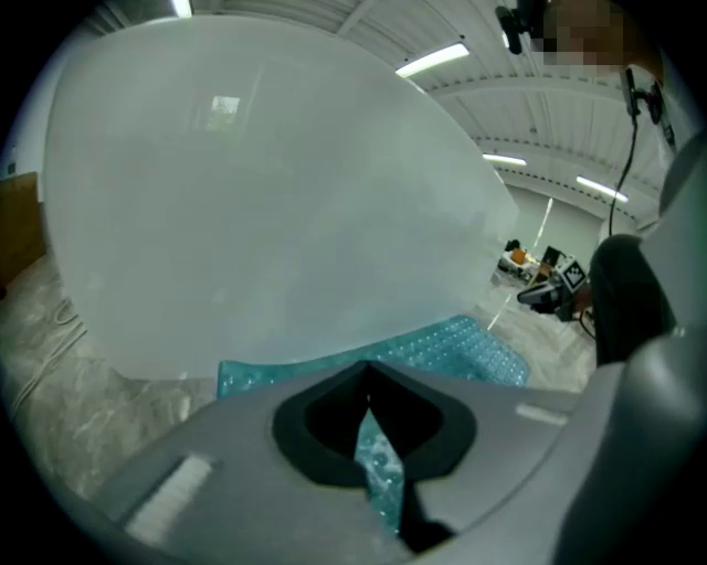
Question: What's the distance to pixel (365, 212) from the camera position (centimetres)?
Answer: approx. 24.2 cm

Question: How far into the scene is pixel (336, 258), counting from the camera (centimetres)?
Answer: approx. 25.8 cm

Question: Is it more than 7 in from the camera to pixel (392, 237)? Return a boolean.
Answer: true

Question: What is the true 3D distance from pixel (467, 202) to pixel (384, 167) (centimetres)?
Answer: approx. 27.0 cm

